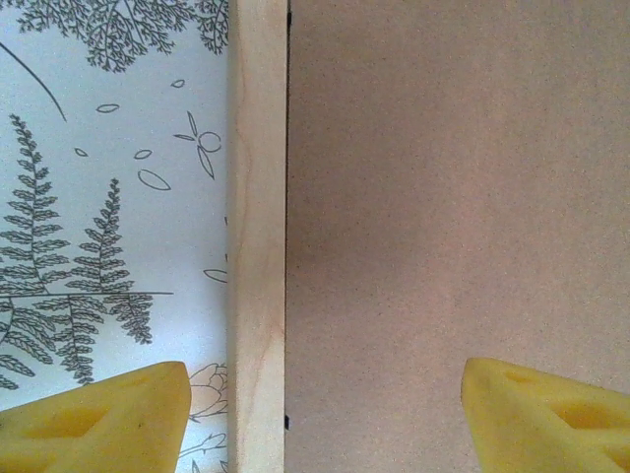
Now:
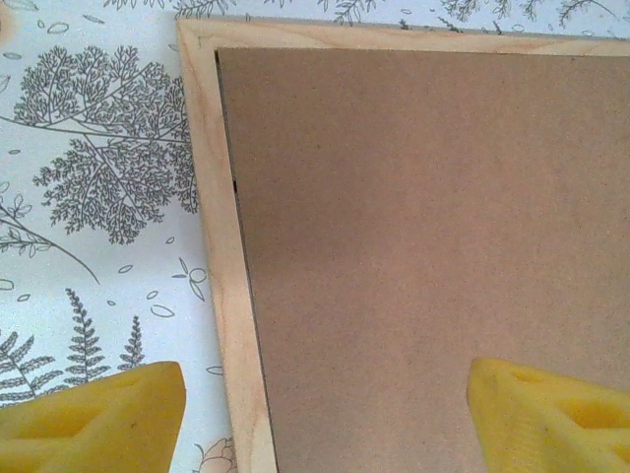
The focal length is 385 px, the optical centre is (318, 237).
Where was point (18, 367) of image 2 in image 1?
out of view
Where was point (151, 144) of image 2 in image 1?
out of view
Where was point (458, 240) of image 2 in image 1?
[529, 173]
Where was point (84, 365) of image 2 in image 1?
[29, 233]
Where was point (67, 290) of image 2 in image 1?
[13, 117]
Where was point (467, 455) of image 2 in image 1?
hidden
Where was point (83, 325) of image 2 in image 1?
[33, 175]
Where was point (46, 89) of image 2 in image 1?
out of view
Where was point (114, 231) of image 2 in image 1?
[97, 47]
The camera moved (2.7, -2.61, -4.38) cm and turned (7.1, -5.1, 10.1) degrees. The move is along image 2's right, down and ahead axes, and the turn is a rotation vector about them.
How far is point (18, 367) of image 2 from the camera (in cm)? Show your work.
Match in image 1: out of view, so can't triangulate
Estimated depth ≈ 14.5 cm
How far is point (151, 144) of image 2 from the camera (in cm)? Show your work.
Match in image 1: out of view, so can't triangulate
Estimated depth ≈ 17.2 cm
